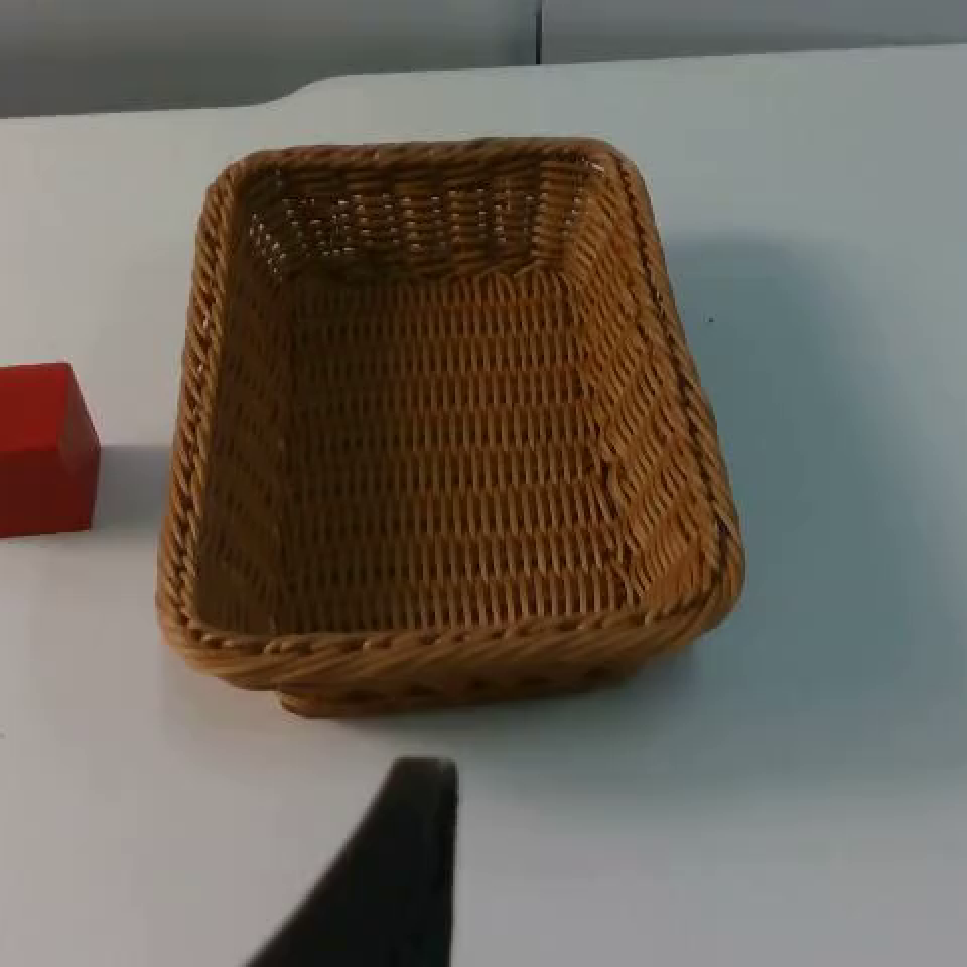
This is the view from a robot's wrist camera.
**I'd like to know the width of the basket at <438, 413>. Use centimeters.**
20.0 centimeters

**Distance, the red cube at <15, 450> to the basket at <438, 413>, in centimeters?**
17.8 centimeters

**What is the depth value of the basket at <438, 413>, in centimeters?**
55.6 centimeters

